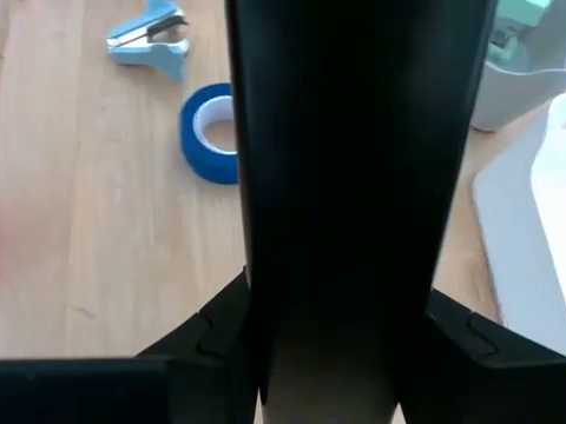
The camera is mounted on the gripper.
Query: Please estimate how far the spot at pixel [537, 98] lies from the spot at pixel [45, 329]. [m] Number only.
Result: 0.335
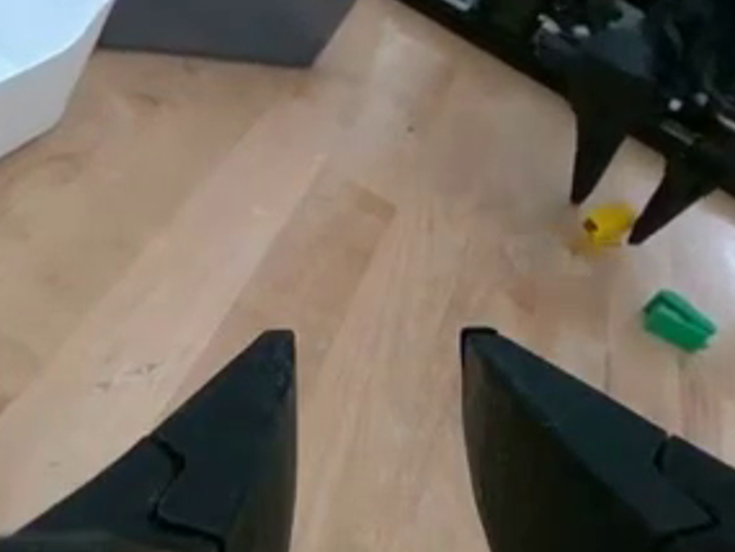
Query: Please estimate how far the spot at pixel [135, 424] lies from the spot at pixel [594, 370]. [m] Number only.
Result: 0.256
